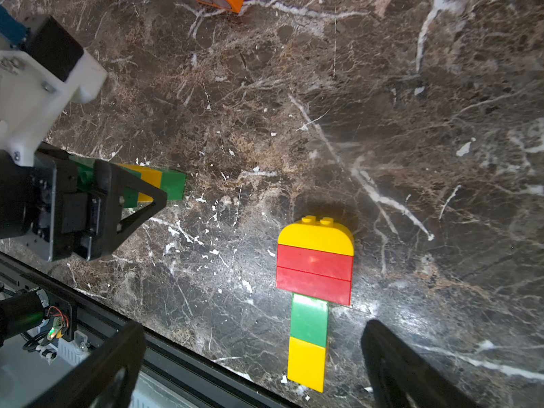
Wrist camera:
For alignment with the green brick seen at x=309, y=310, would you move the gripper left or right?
Right, I think.
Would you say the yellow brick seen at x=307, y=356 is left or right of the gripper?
Right, that's it.
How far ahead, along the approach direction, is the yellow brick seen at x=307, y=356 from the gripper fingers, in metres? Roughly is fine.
About 0.06 m.
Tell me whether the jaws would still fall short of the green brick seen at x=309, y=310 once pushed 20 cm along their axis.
No.
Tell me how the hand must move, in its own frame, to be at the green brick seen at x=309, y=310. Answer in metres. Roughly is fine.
Shift 0.05 m right, 0.08 m down and 0.08 m forward.
